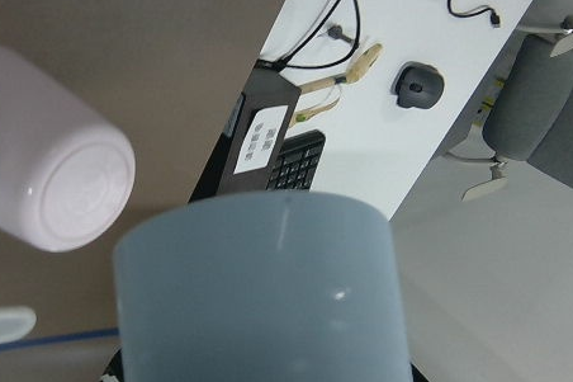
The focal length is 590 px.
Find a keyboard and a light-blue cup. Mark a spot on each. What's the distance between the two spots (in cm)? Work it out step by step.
Keyboard: pixel (296, 164), depth ≈ 79.1 cm
Light-blue cup: pixel (268, 367), depth ≈ 10.4 cm
Gap across the image ≈ 9.7 cm
Depth gap = 79.1 - 10.4 = 68.7 cm
Straight-line distance = √(gap across the image² + depth gap²) = √(9.7² + 68.7²) = 69.4 cm
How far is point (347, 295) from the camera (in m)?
0.11
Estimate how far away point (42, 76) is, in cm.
26.7
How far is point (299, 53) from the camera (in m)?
0.69
